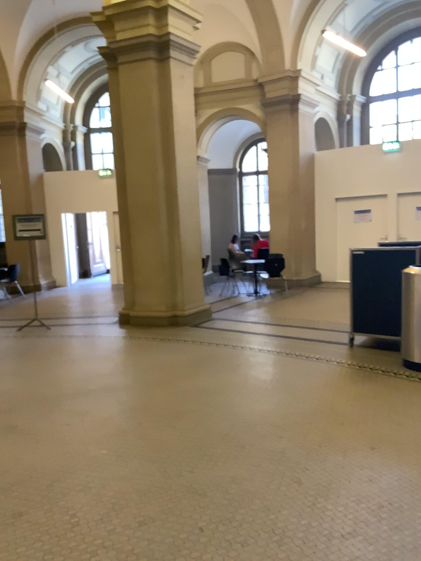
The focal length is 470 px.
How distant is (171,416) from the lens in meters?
3.80

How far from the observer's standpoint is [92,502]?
268 cm

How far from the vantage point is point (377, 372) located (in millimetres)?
4602

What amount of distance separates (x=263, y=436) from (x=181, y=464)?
66cm

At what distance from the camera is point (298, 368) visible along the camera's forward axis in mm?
4855

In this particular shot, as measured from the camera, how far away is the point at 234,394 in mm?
4219

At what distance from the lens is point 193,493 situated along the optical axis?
8.93 feet

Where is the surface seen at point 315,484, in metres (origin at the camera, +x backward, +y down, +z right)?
(-2.76, 1.23, 0.62)

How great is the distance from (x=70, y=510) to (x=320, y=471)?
4.87ft

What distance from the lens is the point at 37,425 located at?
374 centimetres

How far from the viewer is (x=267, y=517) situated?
2.48m

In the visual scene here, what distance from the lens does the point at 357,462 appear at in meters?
2.98

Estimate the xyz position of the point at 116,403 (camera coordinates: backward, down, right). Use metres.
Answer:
(-4.11, 1.12, -0.81)

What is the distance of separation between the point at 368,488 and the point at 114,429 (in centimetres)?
187

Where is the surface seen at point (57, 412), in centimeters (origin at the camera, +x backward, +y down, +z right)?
(-397, 116, -129)
